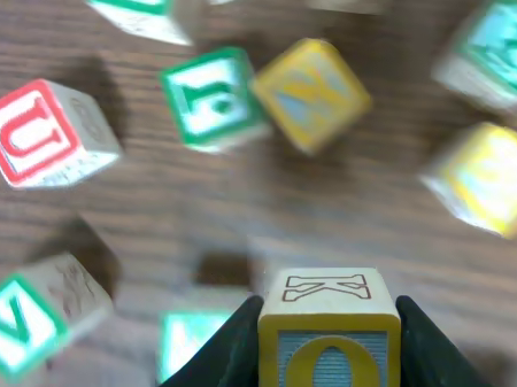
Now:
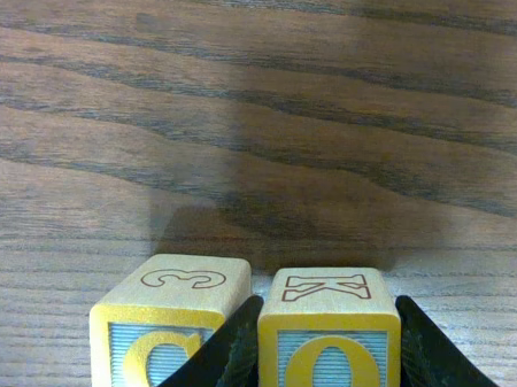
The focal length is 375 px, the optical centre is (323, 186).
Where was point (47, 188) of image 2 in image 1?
hidden
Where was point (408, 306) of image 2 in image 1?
on the gripper
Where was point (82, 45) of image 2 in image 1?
[423, 267]
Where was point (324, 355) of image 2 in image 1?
moved
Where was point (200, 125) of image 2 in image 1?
[486, 313]
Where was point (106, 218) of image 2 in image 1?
hidden
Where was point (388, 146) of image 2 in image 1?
out of view
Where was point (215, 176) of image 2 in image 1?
[492, 342]
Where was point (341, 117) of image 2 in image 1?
out of view
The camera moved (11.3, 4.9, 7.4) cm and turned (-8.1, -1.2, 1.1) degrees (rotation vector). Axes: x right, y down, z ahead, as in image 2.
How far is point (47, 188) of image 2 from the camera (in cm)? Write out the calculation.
In image 1: hidden, so can't triangulate
Estimated depth ≈ 10.4 cm
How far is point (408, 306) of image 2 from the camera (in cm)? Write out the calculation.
In image 1: it moves with the camera, so can't triangulate
Estimated depth ≈ 8.8 cm
